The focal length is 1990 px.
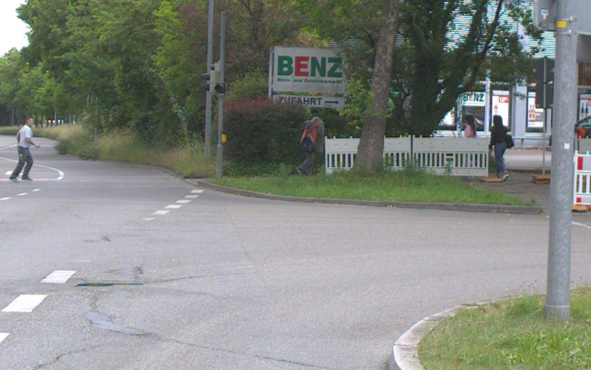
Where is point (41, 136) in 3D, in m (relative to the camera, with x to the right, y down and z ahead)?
(-6.63, -1.25, 51.57)

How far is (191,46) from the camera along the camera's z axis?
197 ft

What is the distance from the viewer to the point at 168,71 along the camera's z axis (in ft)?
215

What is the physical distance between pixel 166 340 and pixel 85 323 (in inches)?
40.2

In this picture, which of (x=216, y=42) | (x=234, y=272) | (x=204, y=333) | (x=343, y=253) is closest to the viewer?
(x=204, y=333)

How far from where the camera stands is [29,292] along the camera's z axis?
17297 mm

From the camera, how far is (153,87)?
74.2 meters

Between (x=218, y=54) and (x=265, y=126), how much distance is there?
22.3 feet

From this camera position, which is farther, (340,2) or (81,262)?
(340,2)

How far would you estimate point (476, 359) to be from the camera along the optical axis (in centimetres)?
1206

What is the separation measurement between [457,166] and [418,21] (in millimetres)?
5549

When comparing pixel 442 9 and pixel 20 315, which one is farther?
pixel 442 9

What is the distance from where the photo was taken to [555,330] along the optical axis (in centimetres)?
1372

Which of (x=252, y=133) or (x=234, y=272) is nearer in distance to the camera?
(x=234, y=272)

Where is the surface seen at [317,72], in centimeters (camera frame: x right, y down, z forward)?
(62, -310, 5527)

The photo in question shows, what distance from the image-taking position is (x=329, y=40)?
5816 cm

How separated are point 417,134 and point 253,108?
177 inches

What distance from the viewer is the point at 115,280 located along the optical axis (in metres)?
19.1

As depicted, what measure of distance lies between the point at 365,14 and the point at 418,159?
399 cm

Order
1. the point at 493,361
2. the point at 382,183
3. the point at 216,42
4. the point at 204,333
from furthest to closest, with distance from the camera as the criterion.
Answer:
the point at 216,42
the point at 382,183
the point at 204,333
the point at 493,361

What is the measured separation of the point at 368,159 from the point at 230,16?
9.80 m

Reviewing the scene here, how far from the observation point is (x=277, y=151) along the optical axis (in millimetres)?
55982

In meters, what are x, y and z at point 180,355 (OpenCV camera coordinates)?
(-0.76, 1.12, 13.14)
